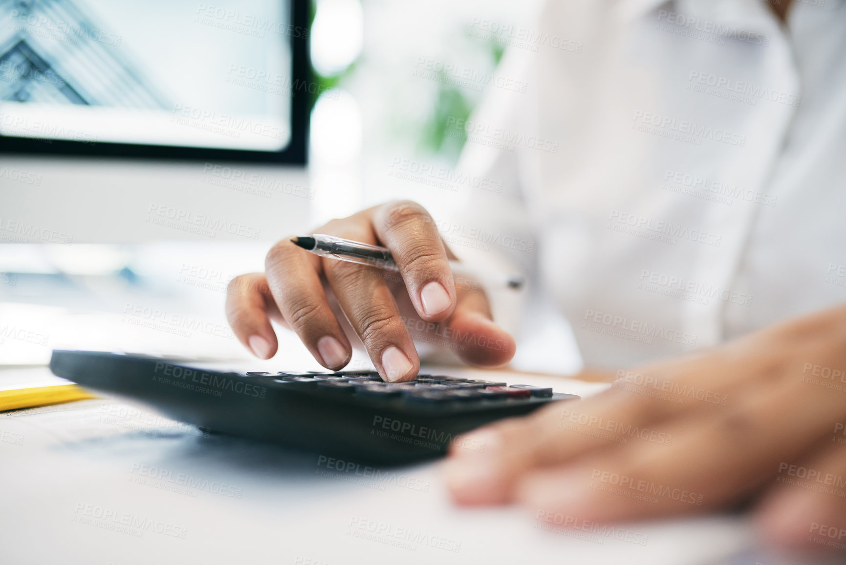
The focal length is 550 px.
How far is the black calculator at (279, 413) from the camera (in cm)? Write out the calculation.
Edges: (49, 360), (575, 397)
Actual size ≈ 20.1 cm
Size in the image = sqrt((575 - 49)^2 + (397 - 360)^2) = 527 px
Depth = focal length * actual size / size in the image = 550 * 20.1 / 527 = 21.0 cm
